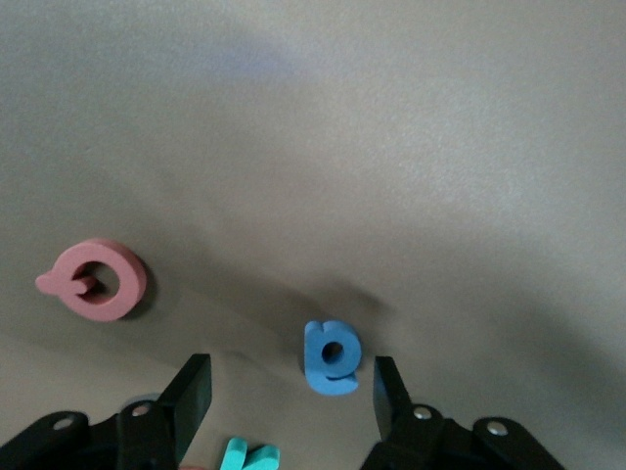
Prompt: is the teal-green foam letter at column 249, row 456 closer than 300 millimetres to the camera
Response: yes

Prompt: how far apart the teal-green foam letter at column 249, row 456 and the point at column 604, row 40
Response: about 223 millimetres

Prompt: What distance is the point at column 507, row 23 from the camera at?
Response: about 130 millimetres

